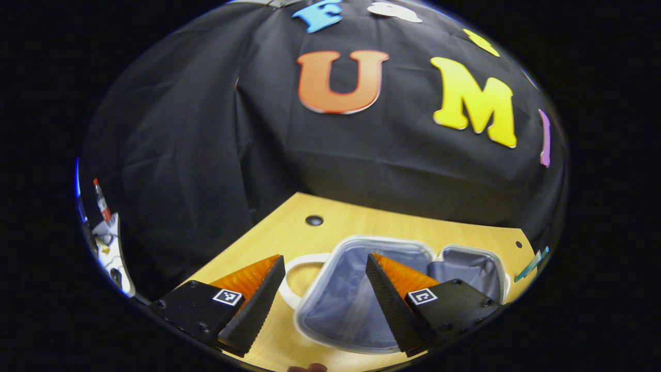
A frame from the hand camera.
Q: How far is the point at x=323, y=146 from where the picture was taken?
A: 52.0 centimetres
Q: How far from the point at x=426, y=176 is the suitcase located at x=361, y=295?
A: 42.5 centimetres
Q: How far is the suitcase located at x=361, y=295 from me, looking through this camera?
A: 20.4 centimetres
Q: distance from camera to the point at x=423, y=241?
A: 39.3 centimetres
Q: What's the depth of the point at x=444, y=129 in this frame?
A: 37.5 centimetres
